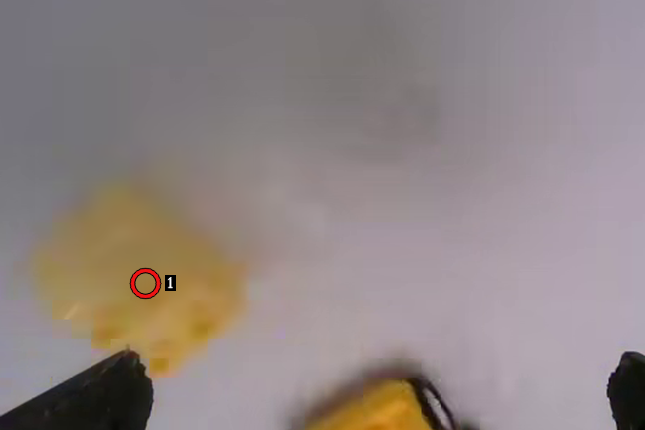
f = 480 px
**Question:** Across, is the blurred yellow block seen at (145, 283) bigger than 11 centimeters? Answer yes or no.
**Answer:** no

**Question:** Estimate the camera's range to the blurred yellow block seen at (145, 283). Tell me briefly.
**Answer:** About 12.2 centimeters.

